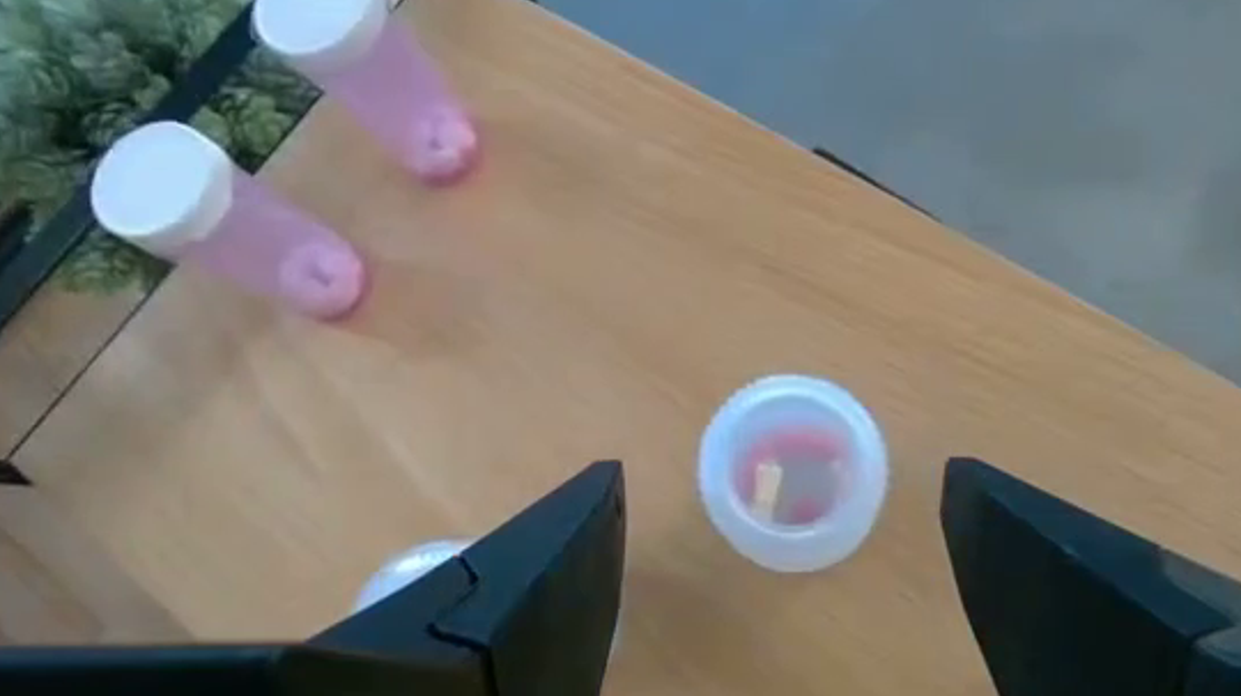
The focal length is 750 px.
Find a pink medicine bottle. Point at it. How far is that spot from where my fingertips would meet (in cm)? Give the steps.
Where the fingertips would meet: at (797, 490), depth ≈ 10.9 cm
Pink medicine bottle: at (325, 26), depth ≈ 15.7 cm
Ahead = object depth − fingertip depth = 15.7 − 10.9 = 4.8 cm
Right of the fingertips ≈ -9.5 cm
Down from the fingertips ≈ -9.0 cm
Total distance = √(ahead² + right² + down²) = √(4.8² + (-9.5)² + (-9.0)²) = 13.9 cm
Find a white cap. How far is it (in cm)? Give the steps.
Position in the image: (166, 173)
Edge pixels: (104, 157), (221, 216)
Apparent size = √((221 − 104)² + (216 − 157)²) = 131 px
True size ≈ 2.7 cm
Depth = focal length × true size / apparent size = 750 × 2.7 / 131 = 15.5 cm
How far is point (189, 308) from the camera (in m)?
0.210
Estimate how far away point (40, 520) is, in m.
0.359
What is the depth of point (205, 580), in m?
0.191
